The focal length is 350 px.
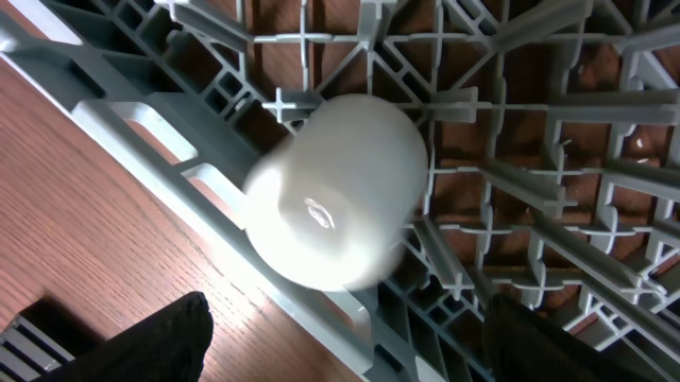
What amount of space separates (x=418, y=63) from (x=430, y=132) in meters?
0.041

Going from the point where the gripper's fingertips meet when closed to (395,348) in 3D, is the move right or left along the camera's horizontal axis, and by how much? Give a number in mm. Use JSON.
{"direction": "right", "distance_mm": 28}

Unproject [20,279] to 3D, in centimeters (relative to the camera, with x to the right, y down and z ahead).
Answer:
(-24.8, 6.8, 26.3)

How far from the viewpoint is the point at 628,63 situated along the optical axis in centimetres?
19.5

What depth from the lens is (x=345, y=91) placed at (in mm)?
210

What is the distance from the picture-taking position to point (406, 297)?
0.759ft

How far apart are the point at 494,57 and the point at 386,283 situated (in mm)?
154

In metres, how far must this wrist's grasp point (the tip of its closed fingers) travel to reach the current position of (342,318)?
0.066

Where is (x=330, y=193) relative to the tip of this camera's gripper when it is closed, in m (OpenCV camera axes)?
(-0.003, -0.033, 0.032)

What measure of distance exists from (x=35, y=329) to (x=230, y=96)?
22.8 centimetres

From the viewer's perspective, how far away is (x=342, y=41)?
20.2 cm

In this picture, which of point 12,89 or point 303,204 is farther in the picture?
point 12,89

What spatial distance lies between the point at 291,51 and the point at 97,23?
10.2cm

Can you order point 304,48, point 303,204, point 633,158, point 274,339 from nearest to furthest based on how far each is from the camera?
point 303,204, point 304,48, point 633,158, point 274,339

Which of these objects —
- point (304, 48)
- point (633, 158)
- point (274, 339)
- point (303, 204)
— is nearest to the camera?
point (303, 204)

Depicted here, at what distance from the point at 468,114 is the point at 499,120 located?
1.08 inches

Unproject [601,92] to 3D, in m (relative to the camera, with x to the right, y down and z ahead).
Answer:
(0.141, -0.054, 0.186)

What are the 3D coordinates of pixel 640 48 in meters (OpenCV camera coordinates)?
(0.165, -0.080, 0.190)

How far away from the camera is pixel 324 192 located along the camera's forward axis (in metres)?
0.127

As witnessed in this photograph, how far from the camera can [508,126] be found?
0.698ft

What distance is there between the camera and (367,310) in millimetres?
181

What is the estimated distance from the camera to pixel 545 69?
20.6cm

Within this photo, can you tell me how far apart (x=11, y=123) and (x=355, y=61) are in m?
0.238

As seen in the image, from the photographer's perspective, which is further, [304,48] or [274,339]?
[274,339]

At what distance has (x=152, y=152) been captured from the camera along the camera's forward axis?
0.136m

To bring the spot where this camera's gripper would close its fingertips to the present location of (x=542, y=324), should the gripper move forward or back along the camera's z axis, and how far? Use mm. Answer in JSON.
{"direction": "back", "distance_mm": 21}

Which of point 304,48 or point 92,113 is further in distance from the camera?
point 304,48
